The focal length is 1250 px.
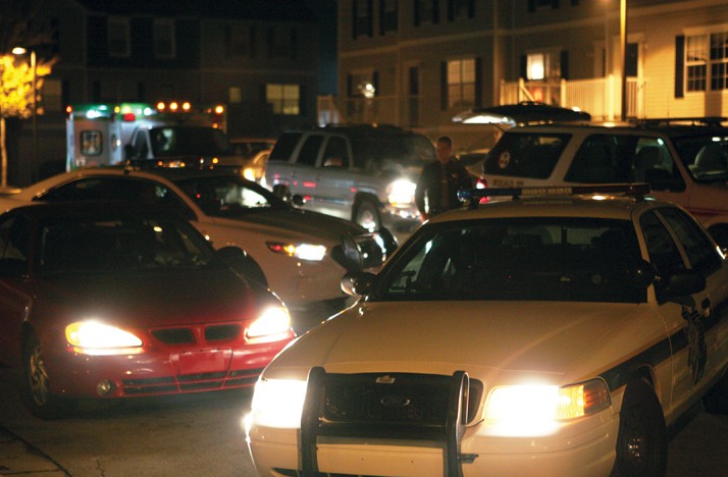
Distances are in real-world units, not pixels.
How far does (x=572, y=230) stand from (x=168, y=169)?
20.2ft

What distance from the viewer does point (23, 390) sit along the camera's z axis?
29.0 feet

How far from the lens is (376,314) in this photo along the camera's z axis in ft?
22.1

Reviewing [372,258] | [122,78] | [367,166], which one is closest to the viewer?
[372,258]

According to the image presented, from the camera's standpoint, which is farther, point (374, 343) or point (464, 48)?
point (464, 48)

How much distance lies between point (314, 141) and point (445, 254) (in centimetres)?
1399

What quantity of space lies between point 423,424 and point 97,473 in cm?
247

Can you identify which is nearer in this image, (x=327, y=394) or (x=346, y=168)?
(x=327, y=394)

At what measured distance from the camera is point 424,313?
6.61 m

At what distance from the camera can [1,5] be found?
58.1 metres

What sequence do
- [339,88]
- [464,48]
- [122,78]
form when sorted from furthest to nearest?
1. [122,78]
2. [339,88]
3. [464,48]

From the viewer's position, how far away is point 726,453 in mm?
7320

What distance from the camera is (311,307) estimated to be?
527 inches

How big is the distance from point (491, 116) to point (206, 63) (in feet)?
138

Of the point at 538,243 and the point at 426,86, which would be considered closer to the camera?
the point at 538,243

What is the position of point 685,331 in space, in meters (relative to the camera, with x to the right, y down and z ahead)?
(1.77, 0.51, 6.90)

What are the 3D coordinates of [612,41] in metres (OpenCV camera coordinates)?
(6.71, -5.33, 33.79)

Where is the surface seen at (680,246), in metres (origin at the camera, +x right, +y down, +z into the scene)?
(1.91, 0.05, 7.53)

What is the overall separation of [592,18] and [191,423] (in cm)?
2862

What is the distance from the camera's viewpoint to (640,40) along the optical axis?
32.6 meters

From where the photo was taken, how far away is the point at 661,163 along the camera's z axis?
14.0 m

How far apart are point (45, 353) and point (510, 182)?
7659 mm

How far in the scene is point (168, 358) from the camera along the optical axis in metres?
8.31
